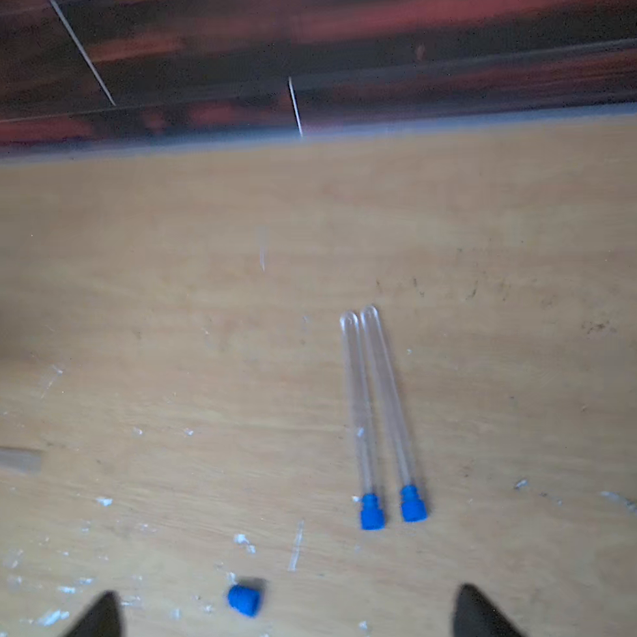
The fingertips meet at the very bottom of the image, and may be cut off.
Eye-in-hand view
Input: from the fingertips, is the loose stopper at pixel x=244, y=598 under 0.087 metres away
Answer yes or no.
Output: No
Input: Do we move right or left to line up with the blue plug at pixel x=370, y=512?
Output: Right
Input: From where this photo was taken, how far away is the blue plug at pixel x=370, y=512?
Output: 0.297 metres
